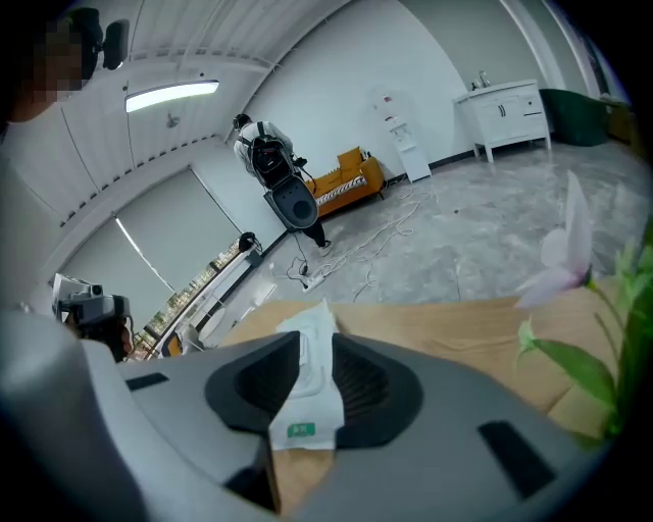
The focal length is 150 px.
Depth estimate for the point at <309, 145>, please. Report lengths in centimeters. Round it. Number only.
229
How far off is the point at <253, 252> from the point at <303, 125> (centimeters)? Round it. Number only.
257
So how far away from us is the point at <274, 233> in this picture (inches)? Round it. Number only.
141
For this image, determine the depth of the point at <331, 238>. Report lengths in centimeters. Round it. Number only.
191
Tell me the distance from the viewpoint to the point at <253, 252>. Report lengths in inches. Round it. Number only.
122
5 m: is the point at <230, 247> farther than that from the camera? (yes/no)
No.
